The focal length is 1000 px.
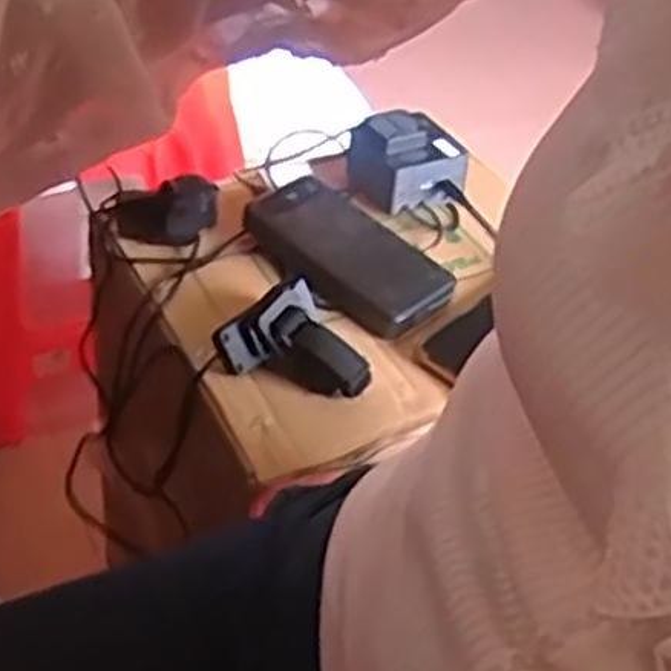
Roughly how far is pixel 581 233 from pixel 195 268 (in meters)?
0.524

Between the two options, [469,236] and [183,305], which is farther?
[469,236]

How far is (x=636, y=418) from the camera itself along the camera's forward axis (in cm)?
23.0

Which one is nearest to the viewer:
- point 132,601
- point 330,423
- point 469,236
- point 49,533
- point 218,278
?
point 132,601

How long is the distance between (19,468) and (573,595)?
1.078 metres

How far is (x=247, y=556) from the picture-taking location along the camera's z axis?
458 mm

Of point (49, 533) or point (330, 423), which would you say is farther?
point (49, 533)

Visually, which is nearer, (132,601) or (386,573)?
(386,573)

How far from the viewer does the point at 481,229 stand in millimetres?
797

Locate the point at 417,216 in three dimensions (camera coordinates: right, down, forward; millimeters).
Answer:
(65, -95, 796)

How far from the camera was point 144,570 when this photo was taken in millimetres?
484

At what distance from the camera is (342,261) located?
713 mm

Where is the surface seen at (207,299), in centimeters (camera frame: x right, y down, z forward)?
(-8.9, -2.5, 69.7)

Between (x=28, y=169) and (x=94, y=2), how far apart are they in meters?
0.051

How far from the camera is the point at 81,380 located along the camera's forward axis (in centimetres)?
124.6

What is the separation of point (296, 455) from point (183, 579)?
16.2 centimetres

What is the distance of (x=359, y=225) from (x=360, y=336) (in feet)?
0.339

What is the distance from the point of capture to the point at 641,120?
0.223 metres

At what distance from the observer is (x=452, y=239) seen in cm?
78.0

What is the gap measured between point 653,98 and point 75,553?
118.7 cm

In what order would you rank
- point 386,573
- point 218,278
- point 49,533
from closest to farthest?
1. point 386,573
2. point 218,278
3. point 49,533

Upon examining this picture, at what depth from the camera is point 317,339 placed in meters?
0.638

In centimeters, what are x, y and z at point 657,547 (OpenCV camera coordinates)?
(6.9, 4.5, 21.8)
